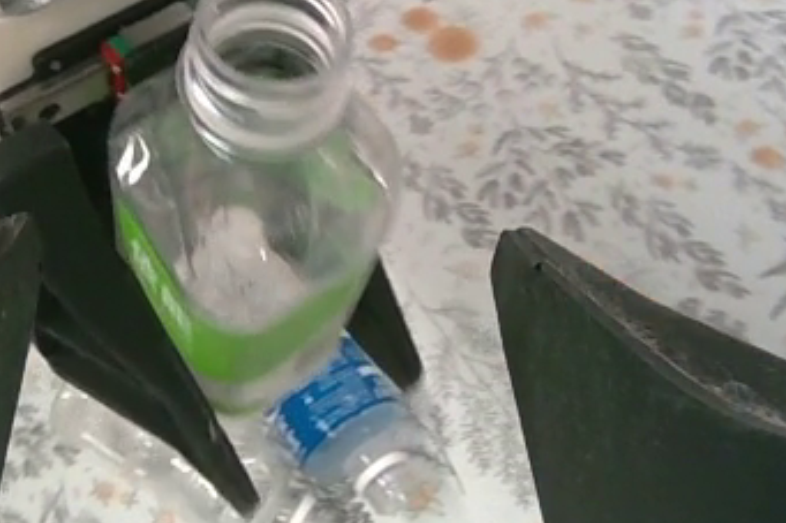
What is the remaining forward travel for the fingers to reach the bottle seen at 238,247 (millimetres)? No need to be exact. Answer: 23 mm
